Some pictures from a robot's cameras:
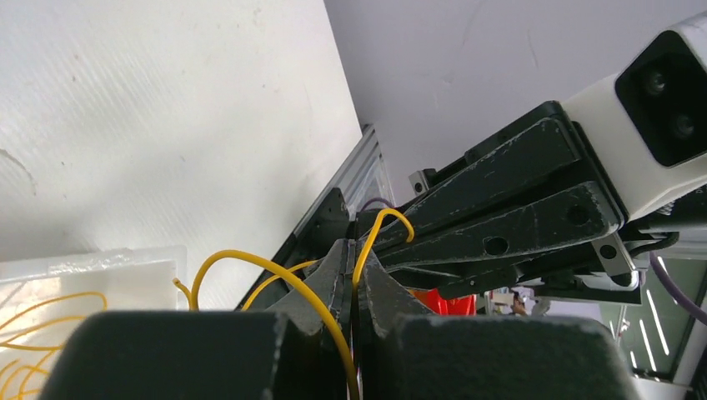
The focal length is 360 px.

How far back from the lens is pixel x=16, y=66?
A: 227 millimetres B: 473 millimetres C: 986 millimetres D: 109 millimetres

A

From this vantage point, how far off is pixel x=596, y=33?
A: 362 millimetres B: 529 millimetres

B

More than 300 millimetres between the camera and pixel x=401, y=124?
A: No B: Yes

B

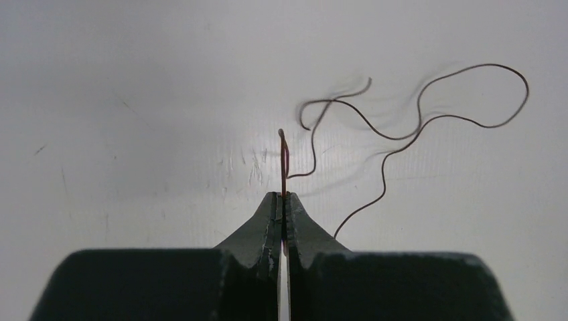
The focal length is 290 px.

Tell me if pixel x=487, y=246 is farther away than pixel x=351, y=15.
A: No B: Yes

B

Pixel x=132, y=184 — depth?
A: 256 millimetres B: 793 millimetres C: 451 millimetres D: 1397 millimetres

A

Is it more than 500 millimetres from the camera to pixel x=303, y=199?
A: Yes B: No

B

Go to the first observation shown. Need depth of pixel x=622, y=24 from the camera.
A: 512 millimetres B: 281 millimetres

A

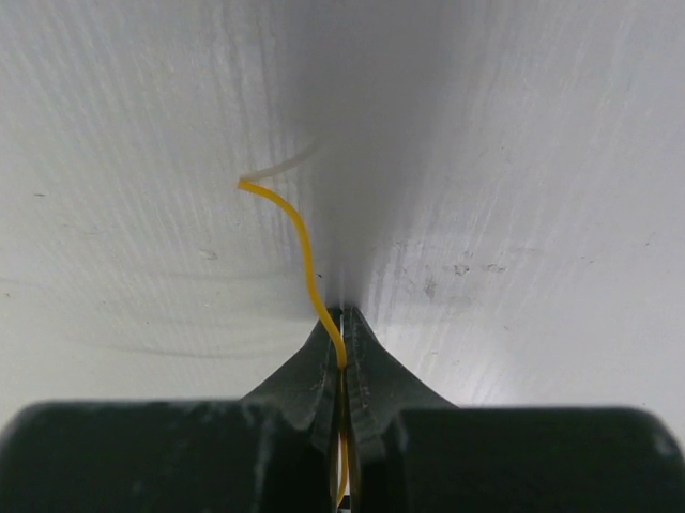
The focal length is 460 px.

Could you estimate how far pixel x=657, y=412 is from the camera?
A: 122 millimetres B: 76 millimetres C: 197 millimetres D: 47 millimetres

C

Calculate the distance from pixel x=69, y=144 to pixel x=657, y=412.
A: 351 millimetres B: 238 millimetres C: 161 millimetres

B

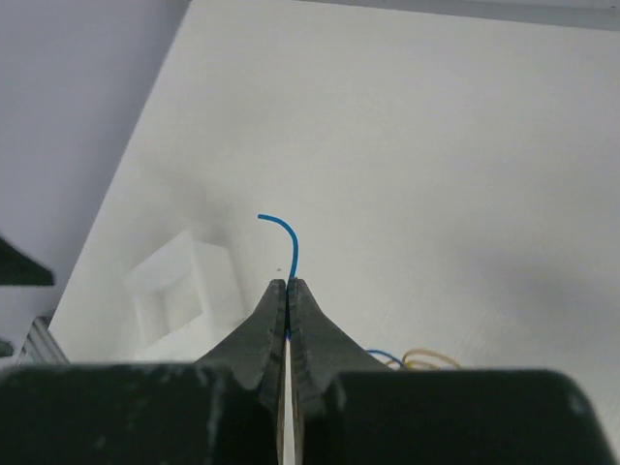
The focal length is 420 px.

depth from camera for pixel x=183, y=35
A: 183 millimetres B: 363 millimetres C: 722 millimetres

C

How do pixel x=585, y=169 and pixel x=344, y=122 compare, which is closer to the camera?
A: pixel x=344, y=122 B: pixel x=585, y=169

B

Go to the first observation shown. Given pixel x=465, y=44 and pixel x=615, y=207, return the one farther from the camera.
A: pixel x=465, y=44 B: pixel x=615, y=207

A

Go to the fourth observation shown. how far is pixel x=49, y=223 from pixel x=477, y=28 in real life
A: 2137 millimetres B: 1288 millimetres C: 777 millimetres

C

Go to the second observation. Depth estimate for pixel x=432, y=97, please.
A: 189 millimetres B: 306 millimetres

B

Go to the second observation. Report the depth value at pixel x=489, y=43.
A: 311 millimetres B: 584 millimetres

A

